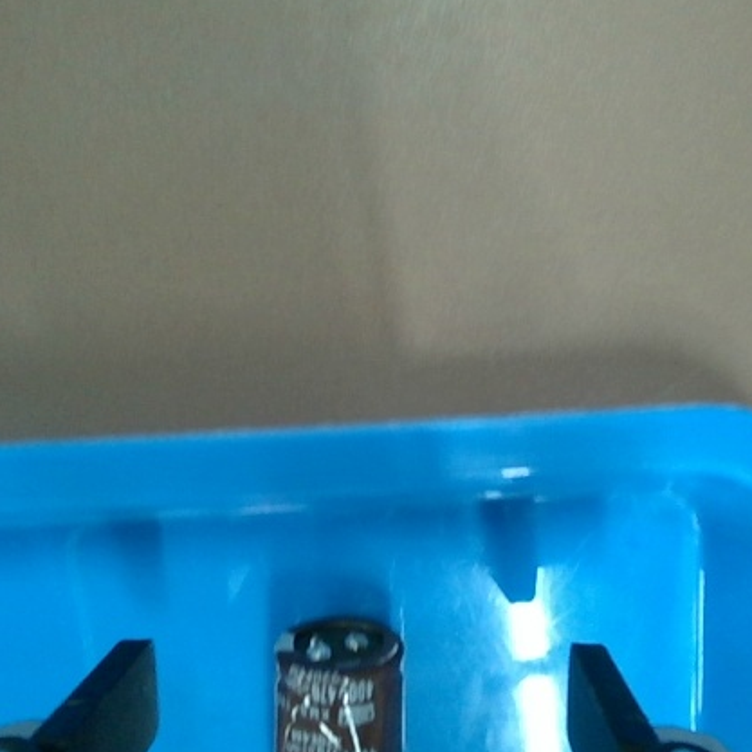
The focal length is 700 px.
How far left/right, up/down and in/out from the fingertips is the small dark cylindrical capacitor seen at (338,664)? 0.4 cm left; 1.0 cm up; 1.3 cm back
